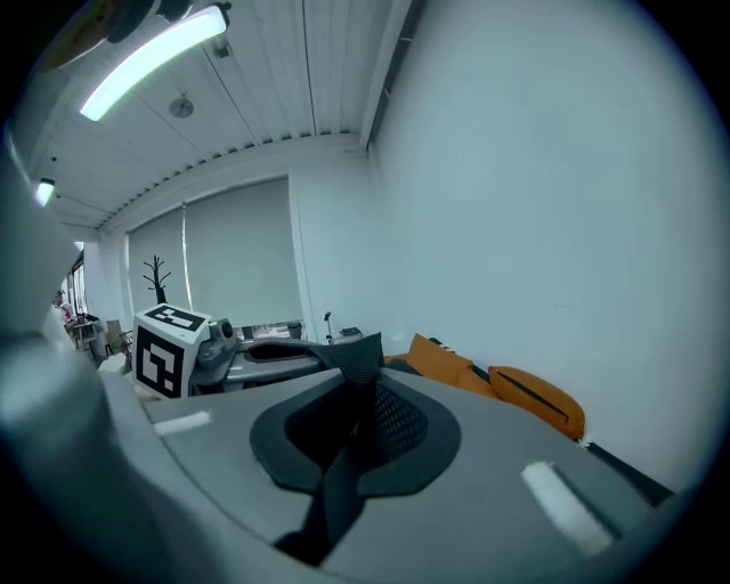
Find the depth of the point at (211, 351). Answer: 0.126 meters.
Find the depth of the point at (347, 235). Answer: 2.003 meters.
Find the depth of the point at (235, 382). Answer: 0.117 meters.
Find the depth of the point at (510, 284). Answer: 0.549 meters.
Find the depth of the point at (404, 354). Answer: 1.260 meters.
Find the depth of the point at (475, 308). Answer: 0.772 meters.
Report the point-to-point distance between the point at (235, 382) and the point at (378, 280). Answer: 1.982 meters.
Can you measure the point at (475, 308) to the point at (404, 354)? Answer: 0.682 meters.
